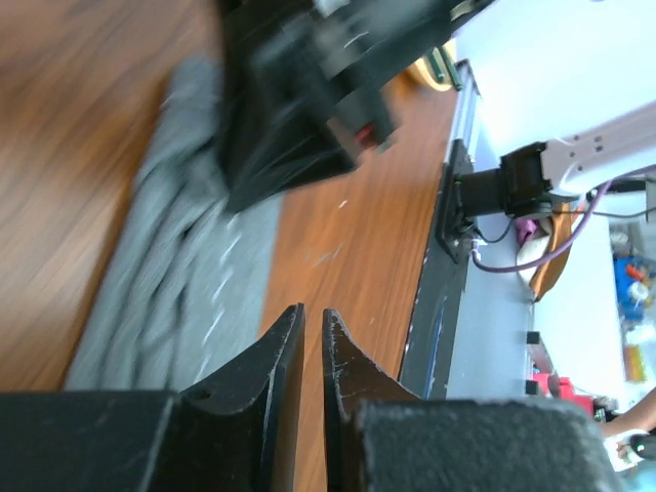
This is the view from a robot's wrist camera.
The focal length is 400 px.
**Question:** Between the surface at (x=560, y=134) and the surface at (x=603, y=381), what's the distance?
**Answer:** approx. 186.6 centimeters

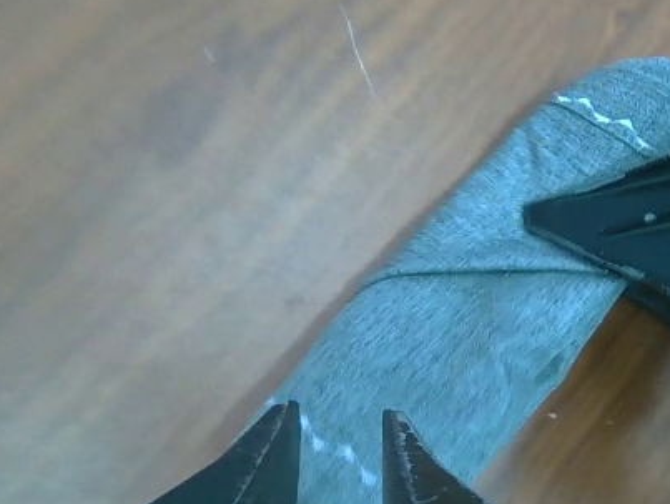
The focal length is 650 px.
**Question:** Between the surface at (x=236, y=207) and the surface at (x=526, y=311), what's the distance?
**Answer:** approx. 13.1 centimeters

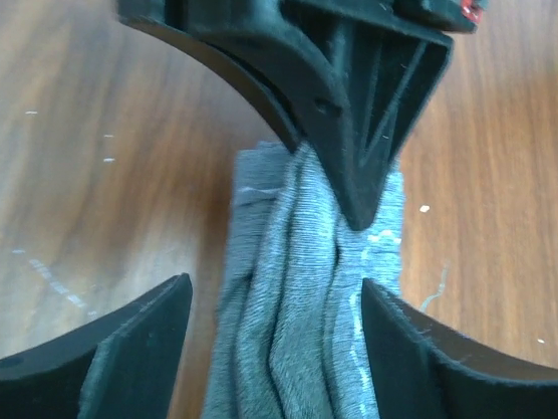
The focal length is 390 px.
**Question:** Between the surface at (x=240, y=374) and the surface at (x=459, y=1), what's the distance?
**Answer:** approx. 14.1 centimeters

